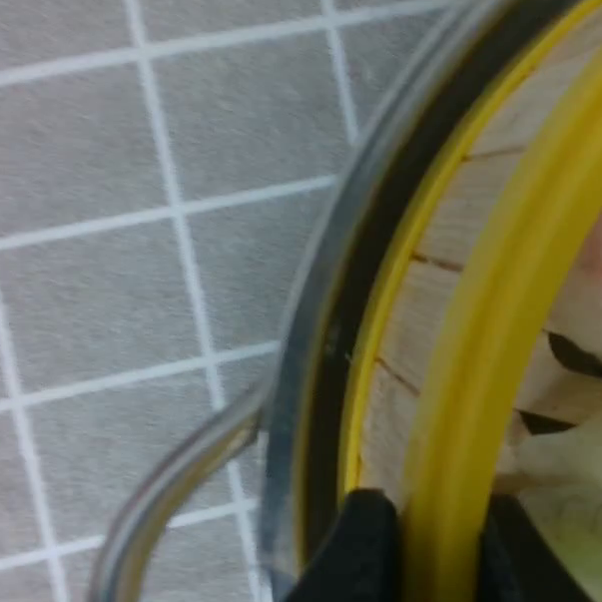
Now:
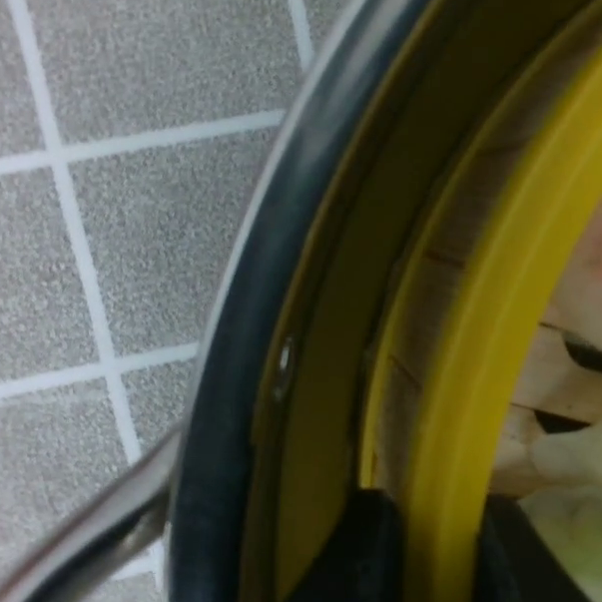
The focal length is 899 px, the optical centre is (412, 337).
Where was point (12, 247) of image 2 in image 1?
[143, 273]
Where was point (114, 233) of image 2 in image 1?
[214, 264]
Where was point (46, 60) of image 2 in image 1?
[171, 143]
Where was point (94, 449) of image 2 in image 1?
[195, 422]
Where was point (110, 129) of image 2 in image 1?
[214, 190]
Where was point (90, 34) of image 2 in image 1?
[202, 125]
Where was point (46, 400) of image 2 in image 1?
[162, 385]
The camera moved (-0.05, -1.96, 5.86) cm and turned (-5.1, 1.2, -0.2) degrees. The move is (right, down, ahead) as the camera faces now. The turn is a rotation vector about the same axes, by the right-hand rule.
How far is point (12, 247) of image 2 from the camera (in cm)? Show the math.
In image 1: (143, 273)
Lens distortion: small
With the camera's turn undone = (143, 273) rotated by (5.1, -1.2, 0.2) degrees = (120, 190)
Parallax in x = 120 - 12 = 108 px
Pixels from centre = 120 - 412 = -292 px
Depth = (focal length * move right - pixels from centre * move ahead) / parallax = (899 * (-0.05) - (-292) * 5.86) / 108 = (-44.95 - (-1711.12)) / 108 = 1666.17 / 108 = 15.4 cm
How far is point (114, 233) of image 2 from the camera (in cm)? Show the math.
In image 1: (214, 264)
Lens distortion: small
With the camera's turn undone = (214, 264) rotated by (5.1, -1.2, 0.2) degrees = (192, 181)
Parallax in x = 192 - 114 = 78 px
Pixels from centre = 192 - 412 = -220 px
Depth = (focal length * move right - pixels from centre * move ahead) / parallax = (899 * (-0.05) - (-220) * 5.86) / 78 = (-44.95 - (-1289.2)) / 78 = 1244.25 / 78 = 16.0 cm
